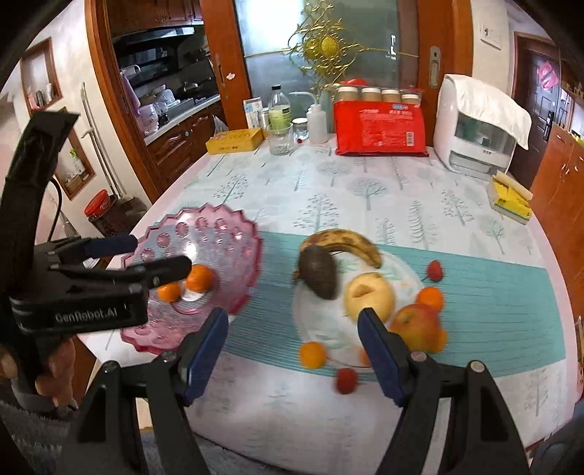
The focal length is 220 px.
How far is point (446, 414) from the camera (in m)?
0.180
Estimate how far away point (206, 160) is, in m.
0.680
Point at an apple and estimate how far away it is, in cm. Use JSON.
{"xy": [416, 322], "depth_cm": 22.1}
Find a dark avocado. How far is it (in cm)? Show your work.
Position in the image: (317, 266)
Endpoints: (317, 245), (317, 295)
Span in the image = 295 - 245 = 50 px
Physical span ≈ 7.1 cm
Depth = focal length × physical span / span in the image = 220 × 7.1 / 50 = 31.2 cm
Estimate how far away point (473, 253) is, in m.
0.333
